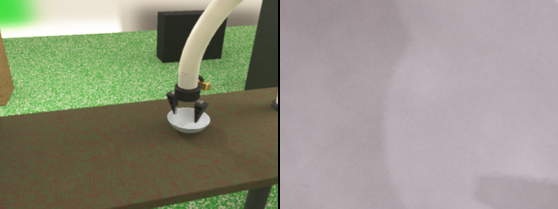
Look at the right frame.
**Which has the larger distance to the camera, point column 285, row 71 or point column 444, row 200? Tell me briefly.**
Looks like point column 444, row 200.

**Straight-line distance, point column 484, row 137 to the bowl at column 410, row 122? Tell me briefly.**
About 3.1 cm apart.

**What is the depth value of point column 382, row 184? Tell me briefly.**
Looks like 14.1 cm.

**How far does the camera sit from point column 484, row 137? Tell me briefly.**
Close to 13.5 cm.

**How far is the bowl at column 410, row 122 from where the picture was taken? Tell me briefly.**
About 13.5 cm from the camera.

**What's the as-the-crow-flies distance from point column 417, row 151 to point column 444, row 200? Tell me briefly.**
Close to 2.6 cm.

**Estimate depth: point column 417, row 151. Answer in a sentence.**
The camera is 13.7 cm from point column 417, row 151.

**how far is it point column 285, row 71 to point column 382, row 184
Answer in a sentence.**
I'd say 6.2 cm.

